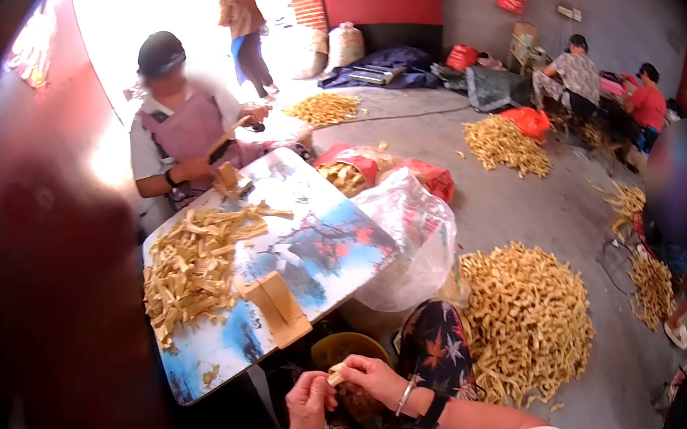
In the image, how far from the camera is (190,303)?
0.497 metres

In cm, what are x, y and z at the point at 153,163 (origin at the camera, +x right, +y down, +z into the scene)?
(-65.1, -19.4, 72.5)

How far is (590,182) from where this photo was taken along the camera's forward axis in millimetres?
1120

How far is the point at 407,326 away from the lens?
0.557 meters

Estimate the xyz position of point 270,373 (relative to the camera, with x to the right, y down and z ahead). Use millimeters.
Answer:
(-178, 365, 524)

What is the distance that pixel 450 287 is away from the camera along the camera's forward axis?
0.758 metres

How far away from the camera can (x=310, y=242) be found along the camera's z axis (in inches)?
22.70

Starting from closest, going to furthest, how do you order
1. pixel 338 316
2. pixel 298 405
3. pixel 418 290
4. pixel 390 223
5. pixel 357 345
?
pixel 298 405
pixel 418 290
pixel 390 223
pixel 357 345
pixel 338 316

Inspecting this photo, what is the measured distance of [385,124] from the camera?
165.4 centimetres

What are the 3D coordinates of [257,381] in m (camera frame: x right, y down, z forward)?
(-0.343, 0.622, 0.826)

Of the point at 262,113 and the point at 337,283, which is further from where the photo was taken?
the point at 262,113

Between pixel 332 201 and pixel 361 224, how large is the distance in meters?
0.100

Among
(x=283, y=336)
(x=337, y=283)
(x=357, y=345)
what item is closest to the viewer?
(x=283, y=336)

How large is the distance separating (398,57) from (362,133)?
112.1 centimetres

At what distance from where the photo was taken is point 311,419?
0.979 ft

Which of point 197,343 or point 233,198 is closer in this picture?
point 197,343

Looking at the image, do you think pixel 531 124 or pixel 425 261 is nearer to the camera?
pixel 425 261

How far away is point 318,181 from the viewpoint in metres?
0.719

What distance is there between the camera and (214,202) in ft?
2.391

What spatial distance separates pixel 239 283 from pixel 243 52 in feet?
6.599

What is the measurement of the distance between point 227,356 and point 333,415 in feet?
0.844

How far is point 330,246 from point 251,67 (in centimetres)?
202.2

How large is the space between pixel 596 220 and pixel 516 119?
2.717ft
